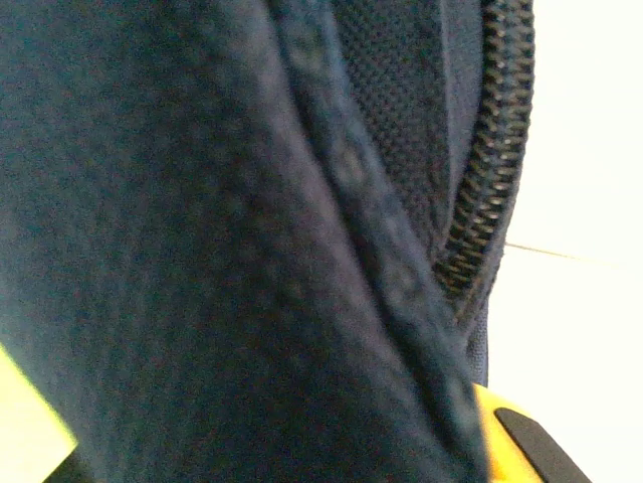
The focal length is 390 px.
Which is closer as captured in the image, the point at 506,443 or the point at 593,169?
the point at 506,443

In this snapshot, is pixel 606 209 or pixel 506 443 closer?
pixel 506 443

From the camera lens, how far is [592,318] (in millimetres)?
608

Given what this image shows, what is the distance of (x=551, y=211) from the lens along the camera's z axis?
21.87 inches

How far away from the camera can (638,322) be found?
1.910ft

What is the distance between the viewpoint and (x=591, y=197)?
48.7cm

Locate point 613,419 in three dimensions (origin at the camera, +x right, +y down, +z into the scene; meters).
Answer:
(0.418, 0.253, 0.549)

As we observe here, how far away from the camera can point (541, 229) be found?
61.2 centimetres

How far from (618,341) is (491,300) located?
0.184 m

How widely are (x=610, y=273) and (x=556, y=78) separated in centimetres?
41.4

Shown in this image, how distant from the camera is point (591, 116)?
376 millimetres

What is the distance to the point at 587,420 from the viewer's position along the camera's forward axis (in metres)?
0.560

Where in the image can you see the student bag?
(201,253)

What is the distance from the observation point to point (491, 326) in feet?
2.174

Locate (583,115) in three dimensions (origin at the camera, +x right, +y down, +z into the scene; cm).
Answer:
(25.8, -12.3, 37.8)

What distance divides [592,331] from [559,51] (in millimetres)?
461

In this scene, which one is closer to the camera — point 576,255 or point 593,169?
point 593,169

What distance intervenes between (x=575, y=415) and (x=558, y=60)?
0.501m
